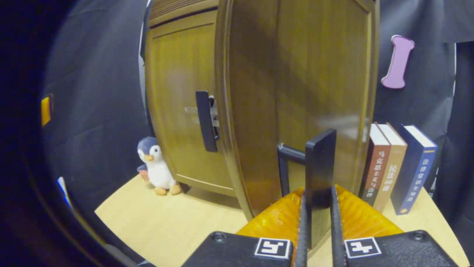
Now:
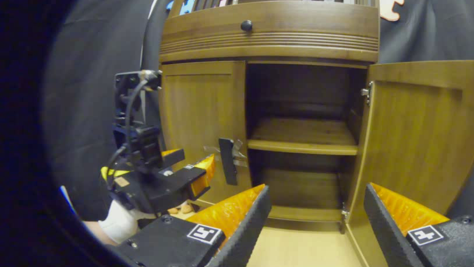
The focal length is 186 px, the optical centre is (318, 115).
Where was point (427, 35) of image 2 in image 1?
[435, 6]
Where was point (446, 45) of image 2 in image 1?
[456, 15]
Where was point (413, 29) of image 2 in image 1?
[419, 0]
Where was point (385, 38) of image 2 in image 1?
[390, 6]
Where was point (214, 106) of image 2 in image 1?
[195, 60]
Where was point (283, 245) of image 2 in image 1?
hidden
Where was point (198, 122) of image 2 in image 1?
[177, 81]
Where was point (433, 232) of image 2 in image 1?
on the gripper
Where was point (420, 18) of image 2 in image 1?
out of view
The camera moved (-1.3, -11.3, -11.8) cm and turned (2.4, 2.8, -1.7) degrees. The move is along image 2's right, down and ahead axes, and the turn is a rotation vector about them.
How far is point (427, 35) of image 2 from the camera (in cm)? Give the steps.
In image 1: (435, 6)
Lens distortion: too large to triangulate
Depth by eye ~ 101.3 cm
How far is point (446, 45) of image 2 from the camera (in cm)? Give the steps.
In image 1: (456, 15)
Lens distortion: too large to triangulate
Depth by eye ~ 87.0 cm
